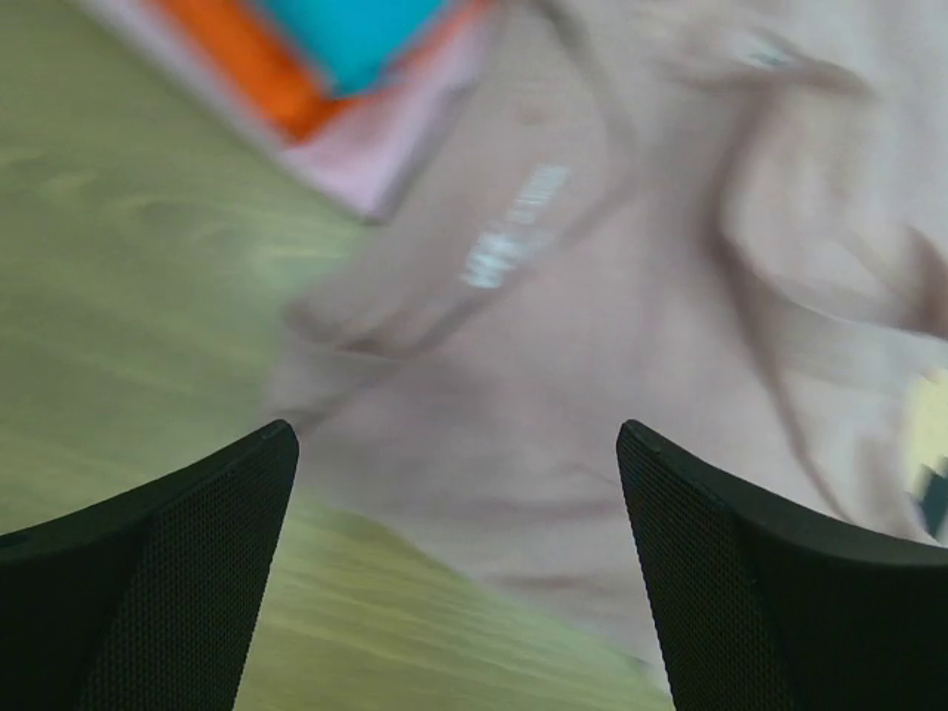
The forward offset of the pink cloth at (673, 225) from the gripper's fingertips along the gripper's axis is 10.8 cm.
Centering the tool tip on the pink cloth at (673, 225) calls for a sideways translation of 8.4 cm right.
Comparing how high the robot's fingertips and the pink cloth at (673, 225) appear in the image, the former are lower.
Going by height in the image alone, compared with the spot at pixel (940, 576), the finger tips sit higher.
